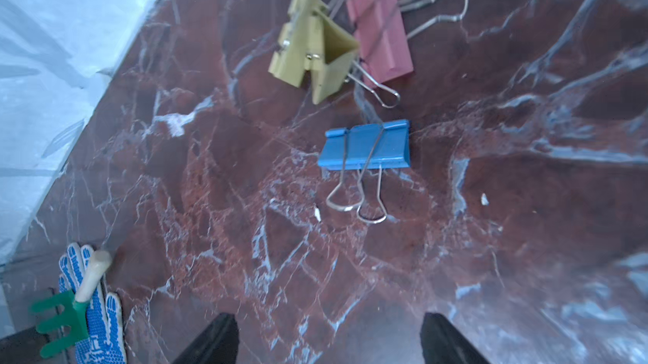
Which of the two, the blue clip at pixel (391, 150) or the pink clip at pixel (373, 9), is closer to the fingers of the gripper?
the blue clip
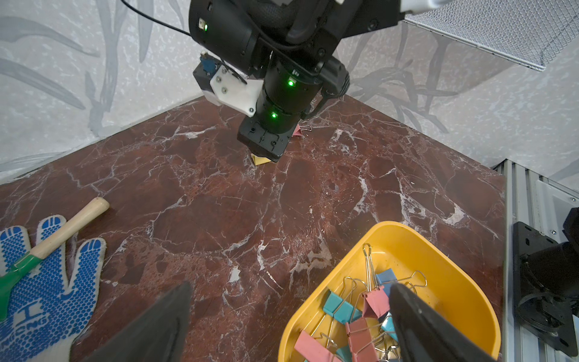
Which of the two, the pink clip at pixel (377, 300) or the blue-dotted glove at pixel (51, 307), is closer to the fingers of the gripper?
the pink clip
